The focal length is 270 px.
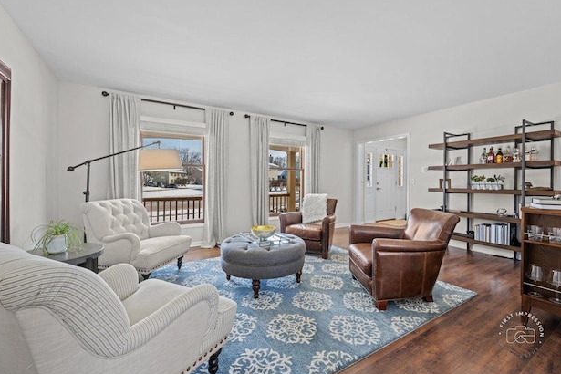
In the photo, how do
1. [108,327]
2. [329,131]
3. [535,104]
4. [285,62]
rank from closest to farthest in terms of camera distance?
[108,327]
[285,62]
[535,104]
[329,131]

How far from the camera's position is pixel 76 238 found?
2249 millimetres

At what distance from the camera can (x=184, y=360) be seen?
4.23 feet

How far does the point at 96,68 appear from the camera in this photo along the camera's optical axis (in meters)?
3.31

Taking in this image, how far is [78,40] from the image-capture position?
8.73 feet

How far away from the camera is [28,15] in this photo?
225 cm

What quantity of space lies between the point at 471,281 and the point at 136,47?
450cm

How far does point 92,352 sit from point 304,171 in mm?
5466

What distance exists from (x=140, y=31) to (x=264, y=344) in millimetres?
2848

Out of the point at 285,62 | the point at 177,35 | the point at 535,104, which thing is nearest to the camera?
the point at 177,35

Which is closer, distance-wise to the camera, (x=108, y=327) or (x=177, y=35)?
(x=108, y=327)

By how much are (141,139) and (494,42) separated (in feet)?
15.5

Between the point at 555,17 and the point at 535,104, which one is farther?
the point at 535,104

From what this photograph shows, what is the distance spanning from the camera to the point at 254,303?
8.30ft

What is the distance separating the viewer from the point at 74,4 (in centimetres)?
212

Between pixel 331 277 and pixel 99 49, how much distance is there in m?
3.54

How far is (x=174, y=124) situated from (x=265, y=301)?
329 centimetres

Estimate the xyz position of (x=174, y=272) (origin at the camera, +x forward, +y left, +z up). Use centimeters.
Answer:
(337, 130, -105)

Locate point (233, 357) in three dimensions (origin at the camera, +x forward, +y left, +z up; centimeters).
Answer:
(178, 30, -110)

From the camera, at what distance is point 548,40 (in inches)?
103

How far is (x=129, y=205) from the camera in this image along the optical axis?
3540 millimetres

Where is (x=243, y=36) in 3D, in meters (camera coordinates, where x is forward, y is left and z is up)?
(2.55, 0.35, 1.42)

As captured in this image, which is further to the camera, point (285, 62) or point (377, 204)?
point (377, 204)
